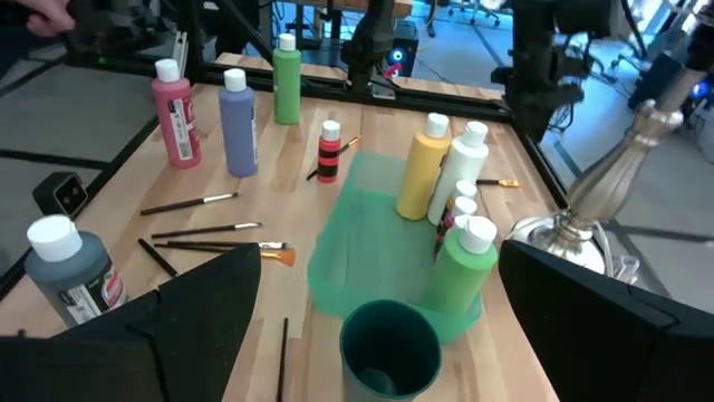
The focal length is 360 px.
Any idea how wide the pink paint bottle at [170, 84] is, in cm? 5 cm or so.
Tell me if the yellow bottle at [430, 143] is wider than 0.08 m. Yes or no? No.
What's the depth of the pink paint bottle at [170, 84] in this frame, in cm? Somewhere near 49 cm.
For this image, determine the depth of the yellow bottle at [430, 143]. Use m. Looks like 0.46 m.
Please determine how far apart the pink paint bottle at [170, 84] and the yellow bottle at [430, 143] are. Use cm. The distance is about 36 cm.
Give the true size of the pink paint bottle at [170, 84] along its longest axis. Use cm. I'd say 16 cm.
